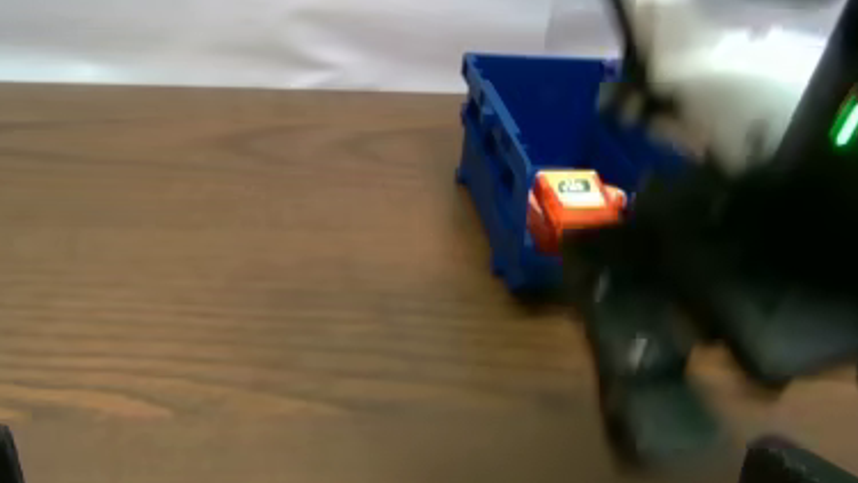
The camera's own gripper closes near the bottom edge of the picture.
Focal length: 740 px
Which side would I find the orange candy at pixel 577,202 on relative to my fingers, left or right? Hmm, right.
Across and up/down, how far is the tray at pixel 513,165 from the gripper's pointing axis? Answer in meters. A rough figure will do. The gripper should go 0.06 meters to the right and 0.08 meters down.
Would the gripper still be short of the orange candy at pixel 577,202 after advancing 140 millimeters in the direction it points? Yes
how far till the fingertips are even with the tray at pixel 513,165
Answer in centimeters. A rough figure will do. Approximately 29 centimeters.
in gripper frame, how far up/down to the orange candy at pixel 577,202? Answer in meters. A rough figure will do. Move 0.10 meters down.
